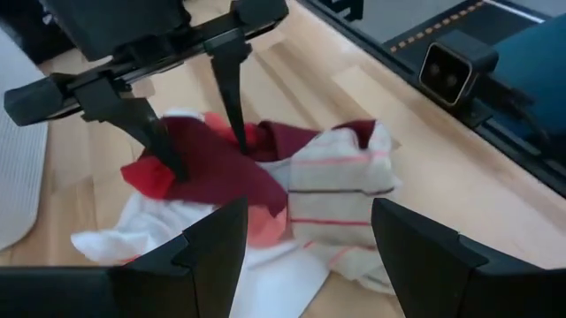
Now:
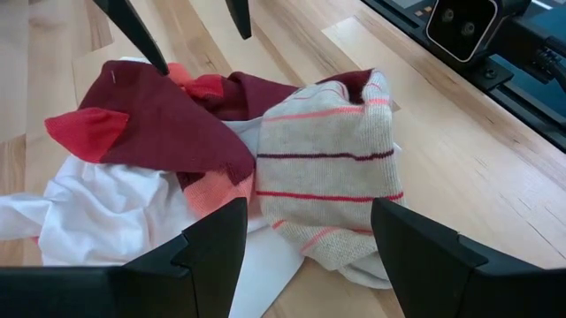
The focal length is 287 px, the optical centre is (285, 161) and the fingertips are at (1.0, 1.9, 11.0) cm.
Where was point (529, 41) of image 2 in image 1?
[500, 90]
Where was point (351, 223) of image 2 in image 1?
[365, 243]
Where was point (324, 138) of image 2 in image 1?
[341, 177]
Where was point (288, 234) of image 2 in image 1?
[316, 252]
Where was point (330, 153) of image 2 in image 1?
[346, 189]
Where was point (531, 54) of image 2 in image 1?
[503, 100]
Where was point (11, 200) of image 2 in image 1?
[119, 232]
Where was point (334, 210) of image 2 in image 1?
[352, 233]
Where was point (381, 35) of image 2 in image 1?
[382, 81]
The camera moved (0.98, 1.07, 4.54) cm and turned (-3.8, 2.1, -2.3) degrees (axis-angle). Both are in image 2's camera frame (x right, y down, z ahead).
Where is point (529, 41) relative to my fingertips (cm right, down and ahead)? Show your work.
In image 1: (500, 90)
Lens distortion: small
With the camera's turn undone = (500, 90) rotated by (3.8, -2.1, 2.3) degrees = (491, 80)
Parallax in y = 80 - 41 = 39 px
Pixels from centre = 80 - 161 = -81 px
Depth = (focal length · move down - pixels from centre · move ahead) / parallax = (287 · 1.07 - (-81) · 4.54) / 39 = (307.09 - (-367.74)) / 39 = 674.83 / 39 = 17.3 cm
Right of the camera ≈ 14.9 cm
Down from the camera ≈ -7.4 cm
From the fingertips = (right, down, depth) - fingertips = (14.9, -7.4, 17.3) - (1.0, 1.9, 11.0) = (13.9, -9.3, 6.3) cm
Between the fingers? no
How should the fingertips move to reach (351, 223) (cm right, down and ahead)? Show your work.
In image 1: (365, 243)
Lens distortion: small
With the camera's turn undone = (365, 243) rotated by (3.8, -2.1, 2.3) degrees = (350, 225)
Parallax in y = 225 - 223 = 2 px, too small to triangulate
Depth by eye ≈ 13.5 cm
Right of the camera = (x - centre x) · depth / focal length = (351 - 285) · 13.5 / 287 = 3.1 cm
Down from the camera = (y - centre y) · depth / focal length = (223 - 161) · 13.5 / 287 = 2.9 cm
From the fingertips = (right, down, depth) - fingertips = (3.1, 2.9, 13.5) - (1.0, 1.9, 11.0) = (2.1, 1.0, 2.5) cm
Between the fingers? no
